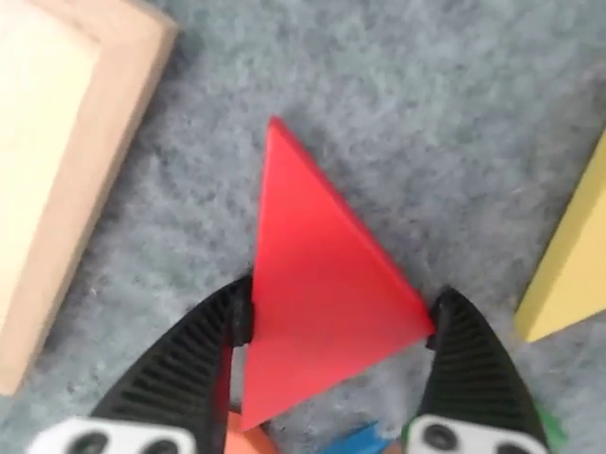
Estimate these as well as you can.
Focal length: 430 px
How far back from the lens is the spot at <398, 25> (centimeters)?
roughly 8.8 cm
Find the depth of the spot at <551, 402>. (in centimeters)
roughly 13.8 cm
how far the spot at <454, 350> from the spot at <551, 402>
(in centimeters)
roughly 6.7 cm
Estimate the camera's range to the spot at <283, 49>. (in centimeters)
roughly 9.1 cm
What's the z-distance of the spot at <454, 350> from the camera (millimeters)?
roughly 97 mm
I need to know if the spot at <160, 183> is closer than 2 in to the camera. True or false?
false
